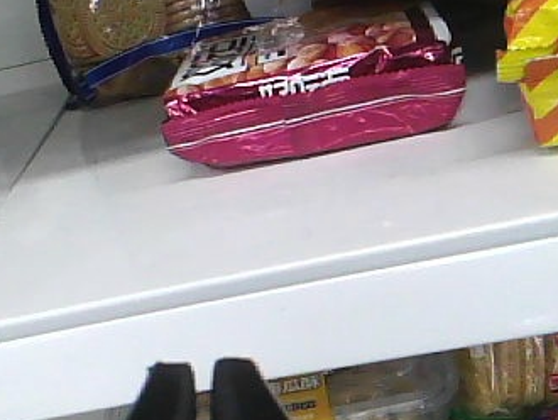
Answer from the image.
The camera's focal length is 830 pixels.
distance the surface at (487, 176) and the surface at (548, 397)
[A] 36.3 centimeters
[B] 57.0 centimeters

[A] 36.3 centimeters

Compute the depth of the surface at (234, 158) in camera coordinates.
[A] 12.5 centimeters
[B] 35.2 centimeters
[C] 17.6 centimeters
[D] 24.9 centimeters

[B] 35.2 centimeters

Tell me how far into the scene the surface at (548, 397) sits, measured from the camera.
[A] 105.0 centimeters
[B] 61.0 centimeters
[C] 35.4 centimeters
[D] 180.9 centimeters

[B] 61.0 centimeters

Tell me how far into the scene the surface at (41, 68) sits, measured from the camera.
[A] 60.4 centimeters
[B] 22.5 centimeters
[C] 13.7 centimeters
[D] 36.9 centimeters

[A] 60.4 centimeters

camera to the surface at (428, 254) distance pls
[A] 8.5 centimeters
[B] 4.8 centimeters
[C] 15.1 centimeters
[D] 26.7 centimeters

[D] 26.7 centimeters

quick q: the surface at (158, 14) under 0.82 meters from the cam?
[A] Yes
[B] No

[A] Yes

